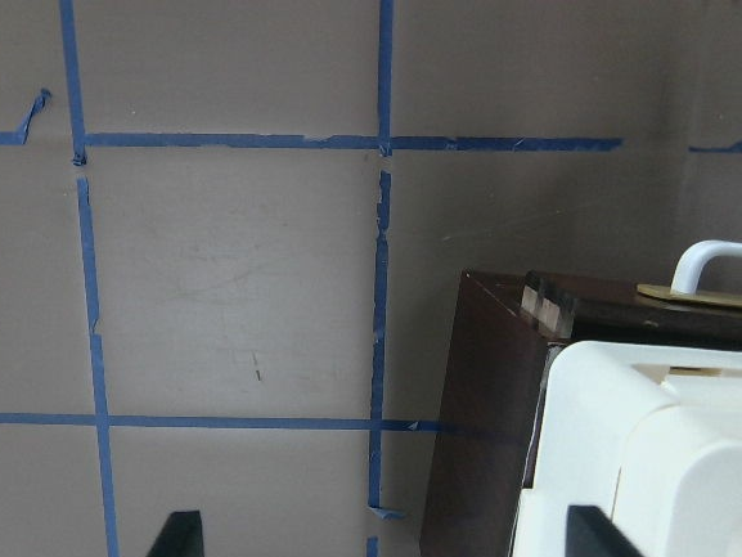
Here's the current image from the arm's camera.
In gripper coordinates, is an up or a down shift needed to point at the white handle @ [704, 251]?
Up.
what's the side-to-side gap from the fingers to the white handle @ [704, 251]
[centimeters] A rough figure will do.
20 cm to the right.
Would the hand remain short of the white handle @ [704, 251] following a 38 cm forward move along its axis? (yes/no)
No.
